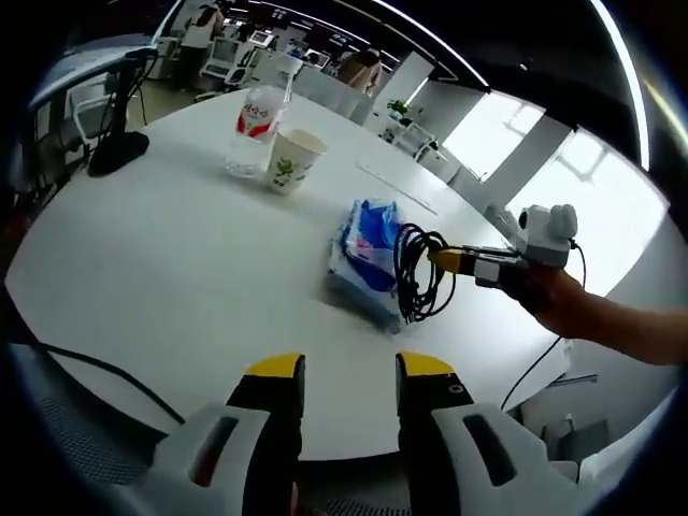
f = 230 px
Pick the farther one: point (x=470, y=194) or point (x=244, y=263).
point (x=470, y=194)

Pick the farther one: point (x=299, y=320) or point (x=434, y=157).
point (x=434, y=157)

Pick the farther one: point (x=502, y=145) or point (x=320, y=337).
point (x=502, y=145)

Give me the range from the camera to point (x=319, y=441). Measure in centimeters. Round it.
about 13 centimetres

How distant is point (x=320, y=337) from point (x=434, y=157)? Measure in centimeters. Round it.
about 359 centimetres

